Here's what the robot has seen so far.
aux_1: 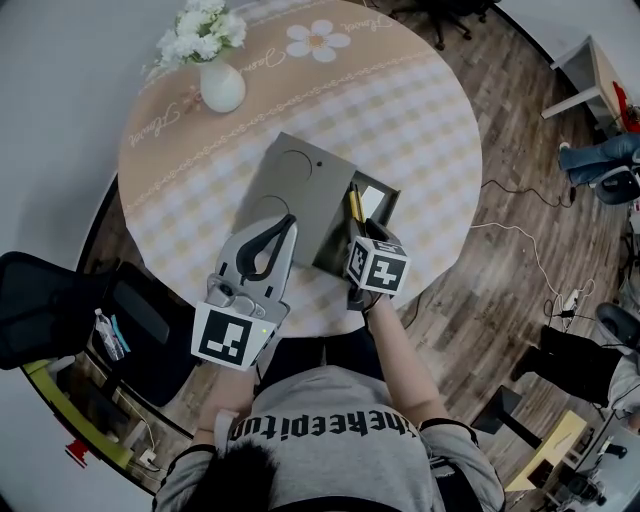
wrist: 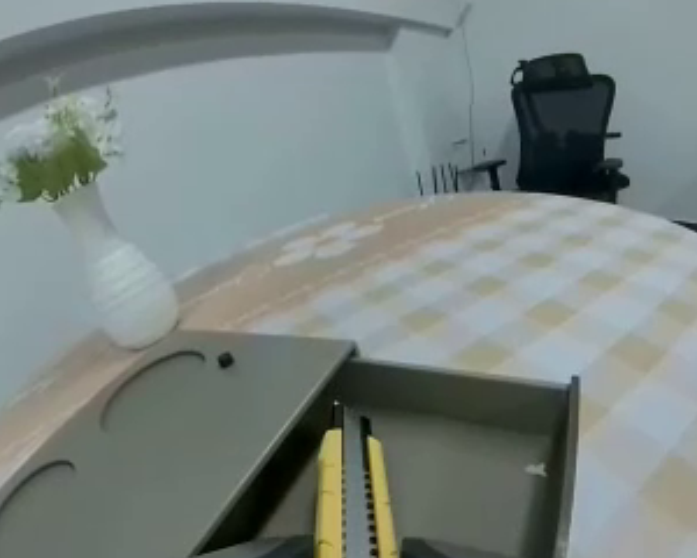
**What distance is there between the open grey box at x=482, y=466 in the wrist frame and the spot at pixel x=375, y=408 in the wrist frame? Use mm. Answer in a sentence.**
distance from the open grey box at x=482, y=466 in the wrist frame to the spot at pixel x=375, y=408 in the wrist frame is roughly 66 mm

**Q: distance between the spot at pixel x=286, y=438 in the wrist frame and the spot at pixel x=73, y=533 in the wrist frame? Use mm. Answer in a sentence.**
The vector from the spot at pixel x=286, y=438 in the wrist frame to the spot at pixel x=73, y=533 in the wrist frame has a length of 109 mm.

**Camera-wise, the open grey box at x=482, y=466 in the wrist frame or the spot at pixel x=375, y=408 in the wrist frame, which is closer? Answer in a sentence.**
Of the open grey box at x=482, y=466 in the wrist frame and the spot at pixel x=375, y=408 in the wrist frame, the shallower in depth is the open grey box at x=482, y=466 in the wrist frame.

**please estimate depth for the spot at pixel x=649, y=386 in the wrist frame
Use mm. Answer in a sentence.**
The estimated depth of the spot at pixel x=649, y=386 in the wrist frame from the camera is 146 mm.

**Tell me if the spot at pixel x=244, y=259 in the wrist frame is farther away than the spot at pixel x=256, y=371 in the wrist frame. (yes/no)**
yes

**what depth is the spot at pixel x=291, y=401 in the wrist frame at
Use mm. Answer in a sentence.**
Along the camera's viewing axis, the spot at pixel x=291, y=401 in the wrist frame is 150 mm out.

